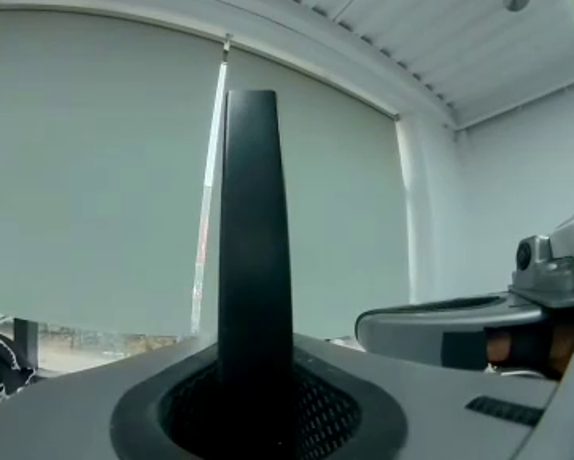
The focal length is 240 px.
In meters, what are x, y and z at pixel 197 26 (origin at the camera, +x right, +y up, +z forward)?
(-0.546, 1.357, 1.207)

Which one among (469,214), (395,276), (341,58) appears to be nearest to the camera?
(341,58)

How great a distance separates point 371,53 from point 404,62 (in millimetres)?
475

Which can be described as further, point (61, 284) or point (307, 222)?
point (307, 222)

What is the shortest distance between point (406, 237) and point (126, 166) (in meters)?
2.246

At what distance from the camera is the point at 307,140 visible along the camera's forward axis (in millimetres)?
1627

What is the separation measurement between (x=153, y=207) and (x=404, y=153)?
2302 millimetres

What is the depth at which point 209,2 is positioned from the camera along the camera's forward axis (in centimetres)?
112.9

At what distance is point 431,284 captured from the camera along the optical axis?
6.621 ft

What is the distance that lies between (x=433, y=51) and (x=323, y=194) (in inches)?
70.55

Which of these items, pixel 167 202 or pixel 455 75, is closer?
pixel 167 202

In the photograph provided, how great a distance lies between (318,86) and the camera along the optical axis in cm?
177.0

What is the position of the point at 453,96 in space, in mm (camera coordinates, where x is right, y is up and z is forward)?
(1993, 1497, 2343)

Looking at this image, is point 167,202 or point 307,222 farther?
point 307,222

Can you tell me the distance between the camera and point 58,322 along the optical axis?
77.1 centimetres

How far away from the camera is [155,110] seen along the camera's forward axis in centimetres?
109.1

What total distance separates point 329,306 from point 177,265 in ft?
3.340

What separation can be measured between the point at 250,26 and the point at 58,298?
1977 mm

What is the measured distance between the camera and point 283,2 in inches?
51.48

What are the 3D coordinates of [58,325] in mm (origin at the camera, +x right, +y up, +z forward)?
(-1027, -467, 771)

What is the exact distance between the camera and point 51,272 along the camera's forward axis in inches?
30.60

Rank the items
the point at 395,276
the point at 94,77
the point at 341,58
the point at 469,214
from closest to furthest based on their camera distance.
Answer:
the point at 94,77 < the point at 341,58 < the point at 395,276 < the point at 469,214

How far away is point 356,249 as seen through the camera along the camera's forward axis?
5.818 ft
